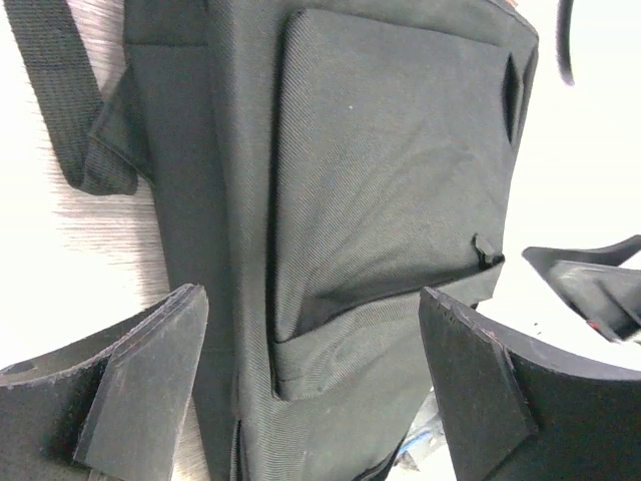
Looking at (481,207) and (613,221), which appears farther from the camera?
(613,221)

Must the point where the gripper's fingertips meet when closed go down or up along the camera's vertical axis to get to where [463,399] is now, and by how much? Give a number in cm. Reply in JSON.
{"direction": "down", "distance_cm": 2.3}

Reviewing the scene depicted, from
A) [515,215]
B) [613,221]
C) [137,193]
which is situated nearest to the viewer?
[137,193]

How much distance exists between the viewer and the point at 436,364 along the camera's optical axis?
125 mm

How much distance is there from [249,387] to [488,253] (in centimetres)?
22.6

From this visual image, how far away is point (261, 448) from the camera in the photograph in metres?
0.217

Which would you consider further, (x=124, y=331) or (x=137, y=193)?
(x=137, y=193)

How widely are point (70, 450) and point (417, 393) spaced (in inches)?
14.11

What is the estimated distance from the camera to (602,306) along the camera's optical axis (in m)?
0.328

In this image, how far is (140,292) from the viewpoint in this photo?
0.218 meters

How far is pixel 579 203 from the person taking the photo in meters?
0.744

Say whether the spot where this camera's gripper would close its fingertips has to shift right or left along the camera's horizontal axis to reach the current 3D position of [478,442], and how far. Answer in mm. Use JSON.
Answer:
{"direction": "right", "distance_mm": 41}

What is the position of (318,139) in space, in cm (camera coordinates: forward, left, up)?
(17.9, 0.1, 4.7)

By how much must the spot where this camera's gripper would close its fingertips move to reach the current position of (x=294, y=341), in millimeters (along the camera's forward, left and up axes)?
(47, 10, -31)

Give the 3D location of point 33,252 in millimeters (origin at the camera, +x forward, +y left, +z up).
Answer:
(179, 133, -4)

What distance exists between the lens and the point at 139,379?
0.090m

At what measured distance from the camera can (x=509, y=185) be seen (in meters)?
0.329

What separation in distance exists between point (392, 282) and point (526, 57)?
207 millimetres

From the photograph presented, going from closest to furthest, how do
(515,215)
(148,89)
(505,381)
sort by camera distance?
1. (505,381)
2. (148,89)
3. (515,215)

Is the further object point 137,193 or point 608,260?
point 608,260

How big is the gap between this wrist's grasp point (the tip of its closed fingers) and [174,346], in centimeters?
5.5

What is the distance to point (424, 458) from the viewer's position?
524 mm

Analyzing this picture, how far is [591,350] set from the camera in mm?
758

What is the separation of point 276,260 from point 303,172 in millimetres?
41

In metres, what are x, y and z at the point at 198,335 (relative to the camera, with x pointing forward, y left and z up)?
(0.135, 0.042, -0.032)

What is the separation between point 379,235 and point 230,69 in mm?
124

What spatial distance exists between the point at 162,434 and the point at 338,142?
0.138 metres
